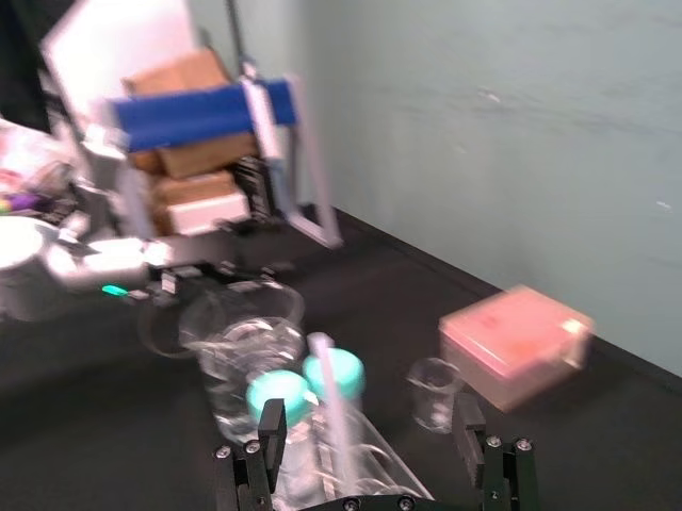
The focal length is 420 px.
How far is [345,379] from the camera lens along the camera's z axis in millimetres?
254

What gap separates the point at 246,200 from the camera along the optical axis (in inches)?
72.49

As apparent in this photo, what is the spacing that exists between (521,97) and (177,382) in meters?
0.713

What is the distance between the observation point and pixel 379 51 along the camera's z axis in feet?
3.372

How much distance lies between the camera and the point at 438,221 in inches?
41.22

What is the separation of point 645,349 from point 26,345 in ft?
3.044

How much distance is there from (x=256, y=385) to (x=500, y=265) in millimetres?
773

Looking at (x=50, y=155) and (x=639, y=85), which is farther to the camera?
(x=50, y=155)

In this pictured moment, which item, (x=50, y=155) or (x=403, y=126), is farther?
(x=50, y=155)

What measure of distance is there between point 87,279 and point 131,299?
0.217 metres

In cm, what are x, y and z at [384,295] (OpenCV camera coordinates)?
(5.2, 4.5, 56.7)

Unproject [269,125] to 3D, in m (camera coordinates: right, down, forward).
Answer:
(-0.112, -0.202, 0.616)

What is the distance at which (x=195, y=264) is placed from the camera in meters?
0.438

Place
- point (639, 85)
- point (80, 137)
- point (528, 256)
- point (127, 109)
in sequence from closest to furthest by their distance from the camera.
point (127, 109) < point (639, 85) < point (528, 256) < point (80, 137)

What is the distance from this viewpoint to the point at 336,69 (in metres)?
1.222

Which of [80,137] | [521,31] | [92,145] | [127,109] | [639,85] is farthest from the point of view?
[80,137]

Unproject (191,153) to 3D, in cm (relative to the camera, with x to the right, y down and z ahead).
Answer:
(-65.5, -46.3, 178.0)

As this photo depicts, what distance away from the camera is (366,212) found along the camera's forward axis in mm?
1340

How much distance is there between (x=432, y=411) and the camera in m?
0.351

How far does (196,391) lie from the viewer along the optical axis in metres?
0.429

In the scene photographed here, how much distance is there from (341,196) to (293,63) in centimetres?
48.4

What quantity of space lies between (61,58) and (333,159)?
1.701 m

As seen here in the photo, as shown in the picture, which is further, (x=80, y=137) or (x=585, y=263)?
(x=80, y=137)
